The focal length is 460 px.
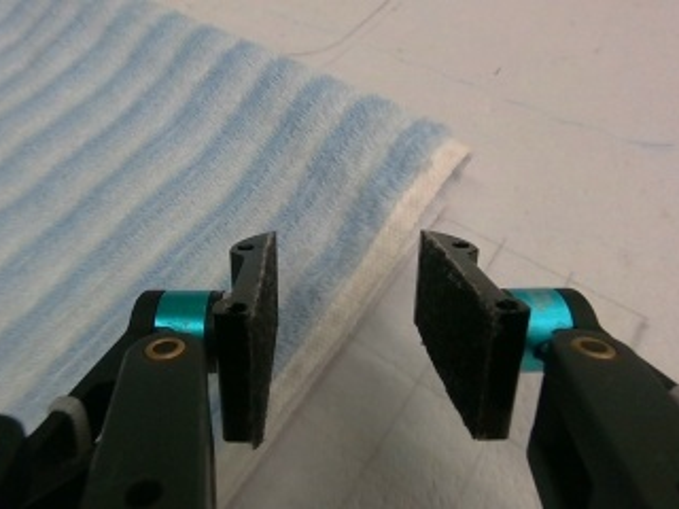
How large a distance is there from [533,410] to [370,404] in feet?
0.125

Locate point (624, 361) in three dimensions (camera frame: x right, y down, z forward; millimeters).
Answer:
(39, 15, 67)

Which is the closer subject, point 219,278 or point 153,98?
point 219,278

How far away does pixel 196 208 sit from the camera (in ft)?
0.465

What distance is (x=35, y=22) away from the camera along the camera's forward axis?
7.68 inches

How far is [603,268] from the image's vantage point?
0.135 m

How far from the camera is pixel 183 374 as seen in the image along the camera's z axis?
0.062 metres

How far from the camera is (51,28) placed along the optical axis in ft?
0.632

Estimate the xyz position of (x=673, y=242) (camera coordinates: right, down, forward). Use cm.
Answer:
(9.5, -0.3, 14.0)

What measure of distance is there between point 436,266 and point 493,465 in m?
0.050

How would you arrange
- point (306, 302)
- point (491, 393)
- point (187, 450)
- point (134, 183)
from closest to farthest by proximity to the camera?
point (187, 450) < point (491, 393) < point (306, 302) < point (134, 183)

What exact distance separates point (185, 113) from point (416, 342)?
0.377 feet

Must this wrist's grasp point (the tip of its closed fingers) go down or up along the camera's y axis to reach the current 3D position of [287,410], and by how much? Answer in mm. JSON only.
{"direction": "down", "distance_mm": 30}

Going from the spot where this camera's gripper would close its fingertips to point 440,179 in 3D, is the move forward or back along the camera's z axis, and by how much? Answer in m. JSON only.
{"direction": "forward", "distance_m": 0.032}

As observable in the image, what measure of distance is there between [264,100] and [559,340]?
132 millimetres

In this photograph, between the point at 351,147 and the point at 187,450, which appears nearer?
the point at 187,450

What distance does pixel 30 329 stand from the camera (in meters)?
0.120

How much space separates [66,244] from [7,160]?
0.161ft

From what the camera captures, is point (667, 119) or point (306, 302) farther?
point (667, 119)

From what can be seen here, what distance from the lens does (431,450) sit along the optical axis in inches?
4.25

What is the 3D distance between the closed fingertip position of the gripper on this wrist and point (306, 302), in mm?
16

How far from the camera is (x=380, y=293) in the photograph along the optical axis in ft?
0.423

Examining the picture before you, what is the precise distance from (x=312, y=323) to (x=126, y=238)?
0.064m

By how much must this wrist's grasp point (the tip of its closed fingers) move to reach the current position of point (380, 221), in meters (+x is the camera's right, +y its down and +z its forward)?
(0.013, -0.018, 0.025)

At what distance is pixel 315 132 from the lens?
0.156 m

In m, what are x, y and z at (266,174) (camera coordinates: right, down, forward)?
(-0.024, -0.026, 0.149)

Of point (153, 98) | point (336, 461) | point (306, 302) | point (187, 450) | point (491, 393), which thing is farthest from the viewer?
point (153, 98)
